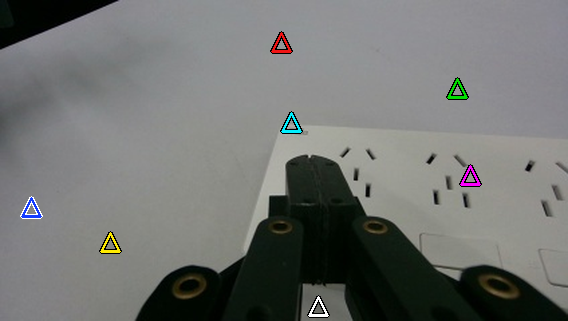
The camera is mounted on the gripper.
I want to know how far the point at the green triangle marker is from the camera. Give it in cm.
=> 21.1 centimeters
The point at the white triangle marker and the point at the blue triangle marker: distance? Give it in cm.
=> 20.5 centimeters
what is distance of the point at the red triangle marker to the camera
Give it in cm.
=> 28.7 centimeters
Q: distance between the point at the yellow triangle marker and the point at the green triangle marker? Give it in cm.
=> 25.6 centimeters
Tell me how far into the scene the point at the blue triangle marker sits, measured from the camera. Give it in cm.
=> 20.0 centimeters
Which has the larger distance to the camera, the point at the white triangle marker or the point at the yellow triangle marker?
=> the point at the yellow triangle marker
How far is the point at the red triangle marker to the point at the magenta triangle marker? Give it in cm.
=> 21.3 centimeters
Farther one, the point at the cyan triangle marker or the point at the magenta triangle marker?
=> the point at the cyan triangle marker
